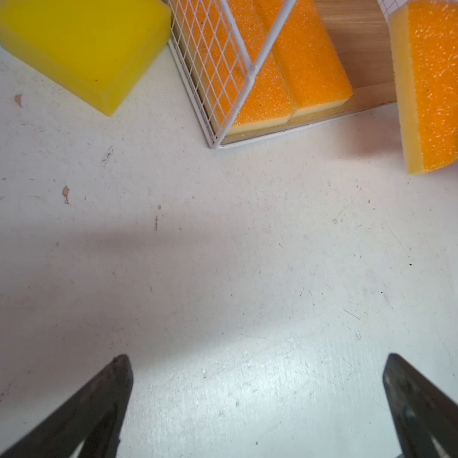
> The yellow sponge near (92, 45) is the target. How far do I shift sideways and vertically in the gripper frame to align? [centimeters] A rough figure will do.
It's 10 centimeters left and 11 centimeters up.
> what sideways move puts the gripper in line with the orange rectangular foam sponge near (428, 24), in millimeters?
Estimate: 132 millimeters right.
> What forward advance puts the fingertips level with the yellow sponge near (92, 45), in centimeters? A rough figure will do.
Around 14 centimeters forward.
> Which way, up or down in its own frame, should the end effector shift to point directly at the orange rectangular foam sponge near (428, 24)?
The gripper should go up.
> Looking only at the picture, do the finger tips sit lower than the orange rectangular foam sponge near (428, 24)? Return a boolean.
True.
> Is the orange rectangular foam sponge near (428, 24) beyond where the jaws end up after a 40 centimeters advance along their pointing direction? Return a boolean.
false
